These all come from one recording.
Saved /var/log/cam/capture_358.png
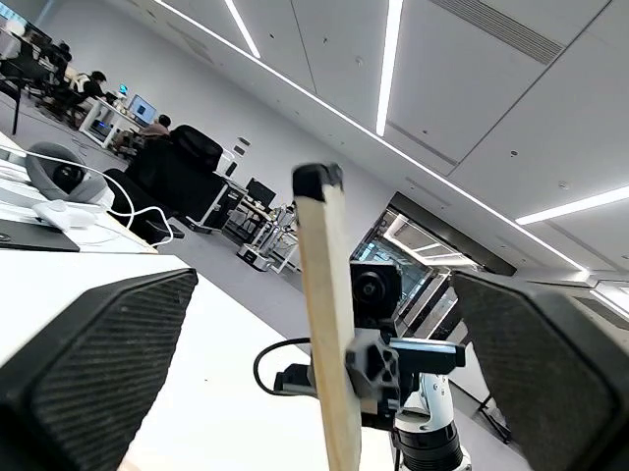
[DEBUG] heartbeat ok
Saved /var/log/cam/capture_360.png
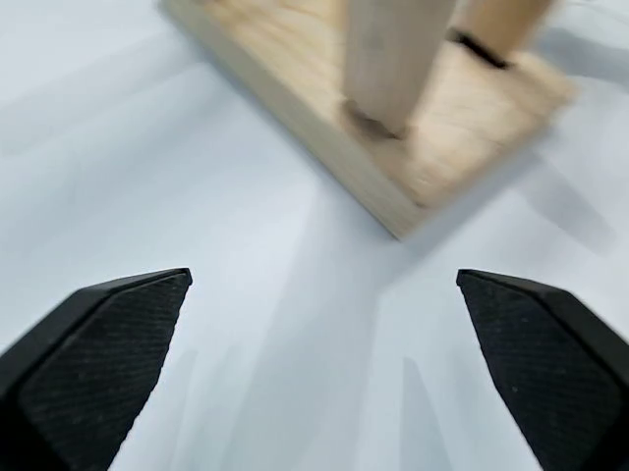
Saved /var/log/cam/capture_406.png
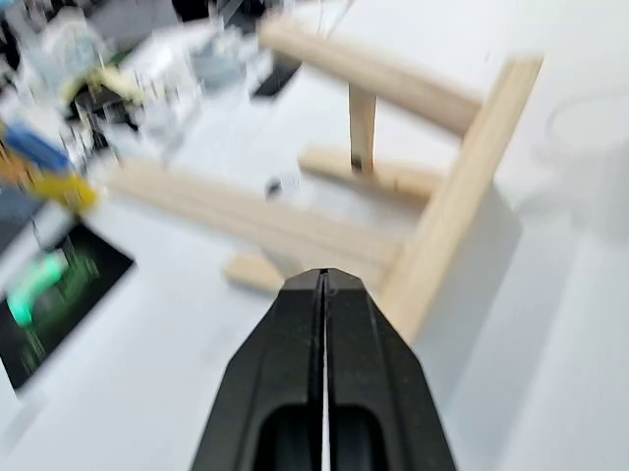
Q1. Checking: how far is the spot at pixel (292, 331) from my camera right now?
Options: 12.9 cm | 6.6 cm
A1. 6.6 cm

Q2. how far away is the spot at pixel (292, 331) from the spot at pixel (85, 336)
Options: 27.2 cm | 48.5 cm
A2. 48.5 cm

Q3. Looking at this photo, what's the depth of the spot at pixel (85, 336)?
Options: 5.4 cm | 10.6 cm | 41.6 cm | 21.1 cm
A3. 41.6 cm

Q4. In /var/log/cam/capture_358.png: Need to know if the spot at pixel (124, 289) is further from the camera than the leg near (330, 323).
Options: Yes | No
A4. No

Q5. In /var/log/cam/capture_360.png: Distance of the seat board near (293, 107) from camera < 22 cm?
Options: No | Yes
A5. Yes

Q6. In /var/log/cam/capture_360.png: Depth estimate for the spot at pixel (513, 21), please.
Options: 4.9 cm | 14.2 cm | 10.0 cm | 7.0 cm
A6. 14.2 cm

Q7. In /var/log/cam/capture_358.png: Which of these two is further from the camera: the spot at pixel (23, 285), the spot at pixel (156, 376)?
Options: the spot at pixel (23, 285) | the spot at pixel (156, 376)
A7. the spot at pixel (23, 285)

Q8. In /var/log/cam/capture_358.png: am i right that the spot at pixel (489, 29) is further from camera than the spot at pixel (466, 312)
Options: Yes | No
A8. Yes

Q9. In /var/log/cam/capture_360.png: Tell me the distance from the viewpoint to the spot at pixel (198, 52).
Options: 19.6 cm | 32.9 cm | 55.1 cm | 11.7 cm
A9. 19.6 cm

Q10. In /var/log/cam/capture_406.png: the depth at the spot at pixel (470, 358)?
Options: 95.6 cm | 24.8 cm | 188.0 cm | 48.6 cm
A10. 24.8 cm

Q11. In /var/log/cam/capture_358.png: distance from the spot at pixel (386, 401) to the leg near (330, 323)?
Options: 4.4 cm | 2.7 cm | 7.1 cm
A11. 7.1 cm

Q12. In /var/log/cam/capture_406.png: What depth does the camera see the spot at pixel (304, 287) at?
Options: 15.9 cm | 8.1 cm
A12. 8.1 cm

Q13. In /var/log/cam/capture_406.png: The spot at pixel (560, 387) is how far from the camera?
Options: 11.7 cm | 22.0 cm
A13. 22.0 cm

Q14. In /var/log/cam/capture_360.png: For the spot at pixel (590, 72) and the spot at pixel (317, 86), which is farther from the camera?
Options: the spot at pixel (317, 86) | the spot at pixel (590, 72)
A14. the spot at pixel (590, 72)

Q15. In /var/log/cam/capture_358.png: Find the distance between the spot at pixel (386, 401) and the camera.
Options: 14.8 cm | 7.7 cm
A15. 14.8 cm

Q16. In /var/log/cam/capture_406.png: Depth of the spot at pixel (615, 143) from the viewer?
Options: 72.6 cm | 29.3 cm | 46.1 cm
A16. 29.3 cm

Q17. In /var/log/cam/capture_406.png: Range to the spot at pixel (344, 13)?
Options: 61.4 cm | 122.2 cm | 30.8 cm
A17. 61.4 cm

